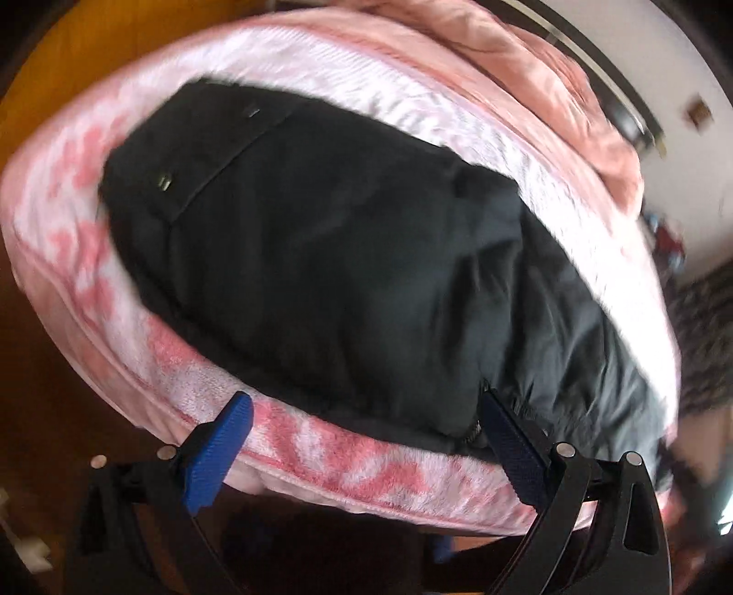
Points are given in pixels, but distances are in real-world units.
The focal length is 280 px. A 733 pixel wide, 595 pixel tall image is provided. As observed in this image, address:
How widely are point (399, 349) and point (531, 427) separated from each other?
0.09 metres

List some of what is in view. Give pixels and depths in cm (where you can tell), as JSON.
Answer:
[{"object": "folded black fabric pants", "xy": [348, 266], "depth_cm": 15.3}, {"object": "crumpled plain pink blanket", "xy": [527, 83]}]

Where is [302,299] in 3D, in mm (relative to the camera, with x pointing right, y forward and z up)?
(-33, 143, 6)

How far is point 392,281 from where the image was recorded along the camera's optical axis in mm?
161

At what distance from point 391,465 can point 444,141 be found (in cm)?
35.0

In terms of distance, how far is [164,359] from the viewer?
132mm

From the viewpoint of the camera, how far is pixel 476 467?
0.582ft

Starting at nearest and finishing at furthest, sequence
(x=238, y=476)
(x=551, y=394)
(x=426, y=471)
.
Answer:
(x=238, y=476) < (x=426, y=471) < (x=551, y=394)

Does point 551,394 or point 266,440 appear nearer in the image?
point 266,440

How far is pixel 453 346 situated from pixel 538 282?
0.396 feet

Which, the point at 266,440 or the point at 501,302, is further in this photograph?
the point at 501,302

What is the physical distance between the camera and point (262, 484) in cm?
13.9

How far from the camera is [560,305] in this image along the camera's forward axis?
217mm

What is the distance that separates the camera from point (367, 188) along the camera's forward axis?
0.550 ft

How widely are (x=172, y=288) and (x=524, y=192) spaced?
41.8 centimetres

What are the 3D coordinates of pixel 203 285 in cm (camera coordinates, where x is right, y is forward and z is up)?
(-8.5, 13.0, 1.4)

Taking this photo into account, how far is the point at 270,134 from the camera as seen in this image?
15.9 centimetres

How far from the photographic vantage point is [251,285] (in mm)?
137
